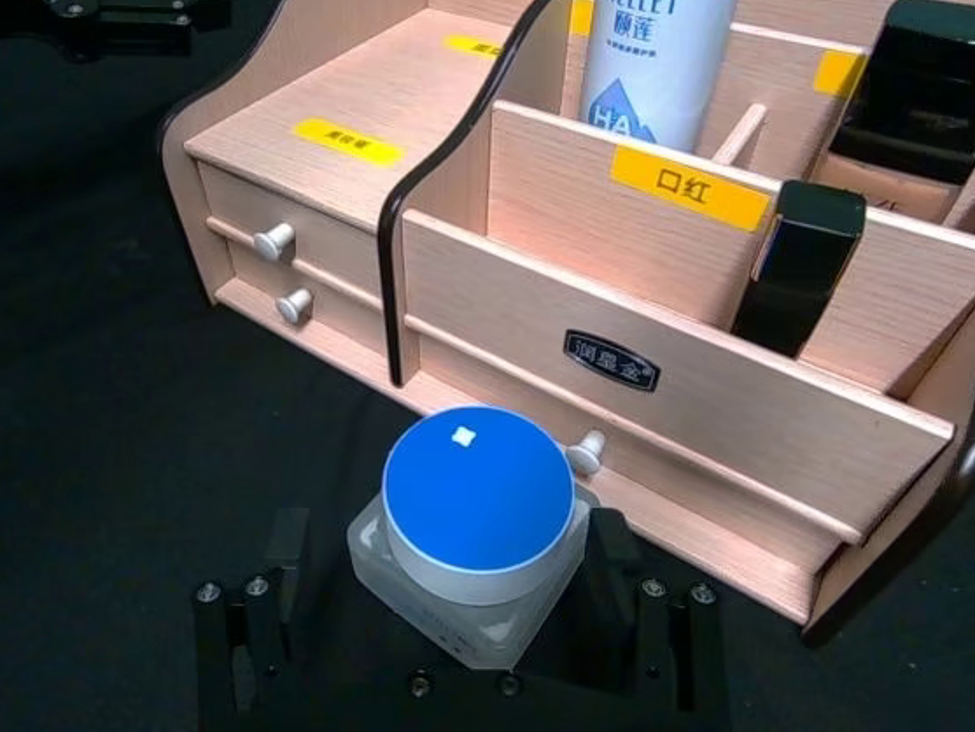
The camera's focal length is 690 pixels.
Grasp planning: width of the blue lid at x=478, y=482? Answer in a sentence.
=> The blue lid at x=478, y=482 has a width of 5.2 cm.
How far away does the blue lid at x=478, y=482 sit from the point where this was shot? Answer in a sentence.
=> The range from the camera to the blue lid at x=478, y=482 is 19.2 cm.
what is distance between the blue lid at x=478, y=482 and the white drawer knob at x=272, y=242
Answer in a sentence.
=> The vector from the blue lid at x=478, y=482 to the white drawer knob at x=272, y=242 has a length of 12.8 cm.
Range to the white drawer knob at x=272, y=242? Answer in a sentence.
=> From the viewpoint of this photo, the white drawer knob at x=272, y=242 is 26.7 cm away.
